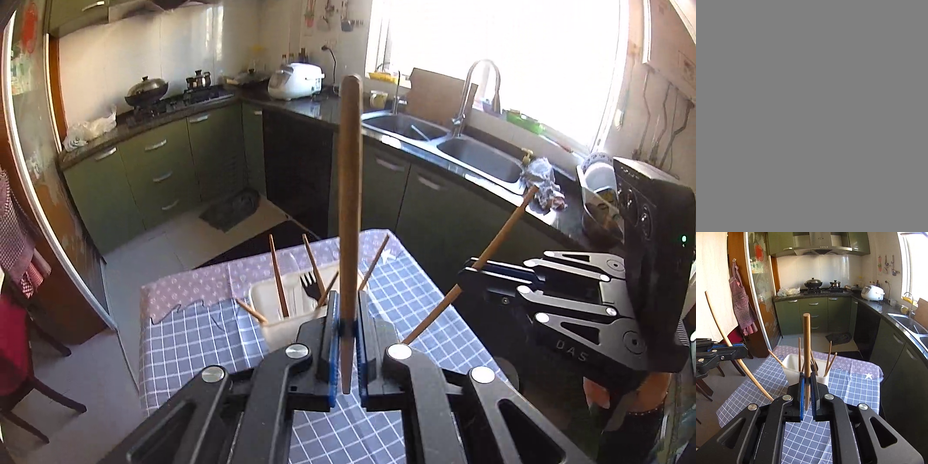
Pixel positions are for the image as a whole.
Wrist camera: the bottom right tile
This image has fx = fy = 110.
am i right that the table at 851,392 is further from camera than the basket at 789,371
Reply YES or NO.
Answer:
YES.
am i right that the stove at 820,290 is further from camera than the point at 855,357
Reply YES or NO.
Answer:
YES.
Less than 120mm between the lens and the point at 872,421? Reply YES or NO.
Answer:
YES.
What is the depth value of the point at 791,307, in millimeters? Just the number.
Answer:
1696
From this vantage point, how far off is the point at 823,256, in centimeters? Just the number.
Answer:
156
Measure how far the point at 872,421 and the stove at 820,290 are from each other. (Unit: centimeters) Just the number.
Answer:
209
